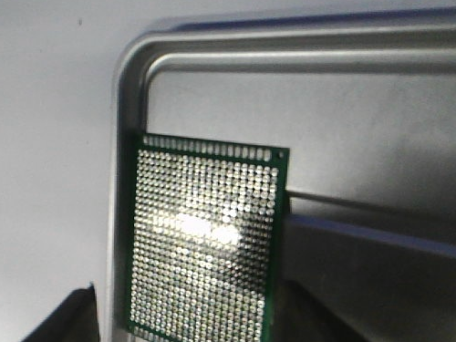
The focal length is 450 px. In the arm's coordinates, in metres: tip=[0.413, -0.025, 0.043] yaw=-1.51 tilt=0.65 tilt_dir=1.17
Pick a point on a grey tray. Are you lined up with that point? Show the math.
Grey tray: pixel (366, 98)
Spot straight below the gripper: (248, 285)
Gap right in the picture: about 0.035 m
Gap up in the picture: about 0.056 m
Picture right, in the arm's axes = (cos(yaw), sin(yaw)) = (cos(-1.51), sin(-1.51)) = (0.061, -0.998)
Picture up, in the arm's axes = (-sin(yaw), cos(yaw)) = (0.998, 0.061)
Move = gap right * picture right + gap up * picture up = 0.035 * (0.061, -0.998) + 0.056 * (0.998, 0.061) = (0.058, -0.032) m
New position = tip + move = (0.413, -0.025) + (0.058, -0.032) = (0.471, -0.057) m
Distance to move = sqrt(0.058^2 + (-0.032)^2) = 0.066 m
Lined up (within 0.02 m)? 0.066 >= 0.02, so no
